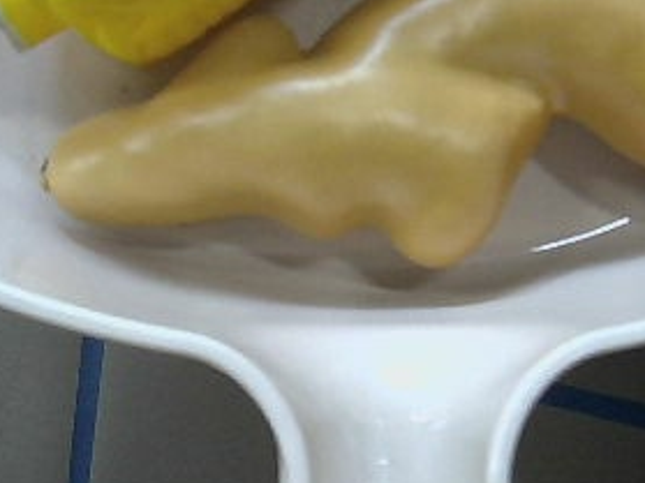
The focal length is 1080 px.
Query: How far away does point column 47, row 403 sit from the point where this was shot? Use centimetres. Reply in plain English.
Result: Point column 47, row 403 appears at a camera distance of 46.6 cm.
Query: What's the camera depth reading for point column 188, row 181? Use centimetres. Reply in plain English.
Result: In this image, the depth of point column 188, row 181 is roughly 16.8 cm.
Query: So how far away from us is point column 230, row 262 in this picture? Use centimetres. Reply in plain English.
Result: The distance between the lens and point column 230, row 262 is 17.7 cm.
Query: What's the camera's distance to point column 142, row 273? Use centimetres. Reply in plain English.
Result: The estimated depth of point column 142, row 273 from the camera is 16.2 cm.
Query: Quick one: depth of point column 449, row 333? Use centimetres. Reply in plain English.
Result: The scene depth at point column 449, row 333 is 14.4 cm.
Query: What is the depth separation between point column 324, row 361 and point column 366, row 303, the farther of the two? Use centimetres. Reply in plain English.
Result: Behind point column 324, row 361, at a greater camera distance, sits point column 366, row 303, by 2.3 cm.
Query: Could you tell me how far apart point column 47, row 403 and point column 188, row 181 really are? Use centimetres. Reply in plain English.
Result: Measured in 3D, the distance from point column 47, row 403 to point column 188, row 181 is 32.5 cm.
